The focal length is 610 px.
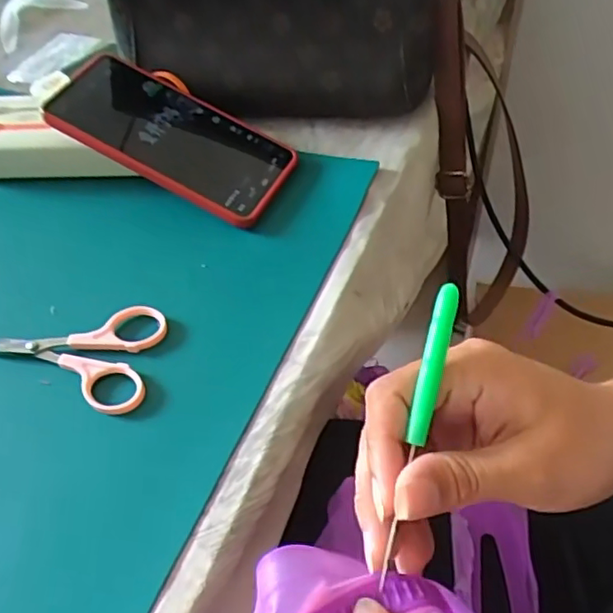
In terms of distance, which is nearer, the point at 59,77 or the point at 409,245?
the point at 409,245

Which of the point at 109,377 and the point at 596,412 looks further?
the point at 109,377

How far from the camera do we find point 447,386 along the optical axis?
23.7 centimetres

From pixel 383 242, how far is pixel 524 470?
0.677 feet

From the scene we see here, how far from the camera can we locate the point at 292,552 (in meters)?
0.229

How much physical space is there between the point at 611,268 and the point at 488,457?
820 millimetres

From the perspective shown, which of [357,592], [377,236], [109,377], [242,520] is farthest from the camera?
[377,236]

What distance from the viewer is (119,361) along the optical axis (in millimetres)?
346

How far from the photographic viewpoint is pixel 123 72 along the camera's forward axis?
440 mm

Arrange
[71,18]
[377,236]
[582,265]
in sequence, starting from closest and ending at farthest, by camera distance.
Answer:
[377,236]
[71,18]
[582,265]

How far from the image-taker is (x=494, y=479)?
0.226 m

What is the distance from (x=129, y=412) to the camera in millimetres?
332

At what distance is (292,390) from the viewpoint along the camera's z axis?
327mm

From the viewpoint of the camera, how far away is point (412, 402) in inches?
9.17

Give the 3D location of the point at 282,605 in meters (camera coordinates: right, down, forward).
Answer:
(-0.009, 0.105, 0.216)

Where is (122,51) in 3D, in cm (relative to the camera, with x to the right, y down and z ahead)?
(-13.9, -19.2, 46.2)

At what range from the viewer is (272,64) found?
43.9 cm

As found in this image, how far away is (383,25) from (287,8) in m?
0.066

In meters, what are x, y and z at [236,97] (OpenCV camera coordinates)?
(-0.053, -0.158, 0.464)

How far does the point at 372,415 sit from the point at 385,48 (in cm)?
29.1

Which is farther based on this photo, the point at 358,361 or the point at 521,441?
the point at 358,361

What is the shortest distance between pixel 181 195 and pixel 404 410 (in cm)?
24.1

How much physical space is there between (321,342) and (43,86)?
34.1cm
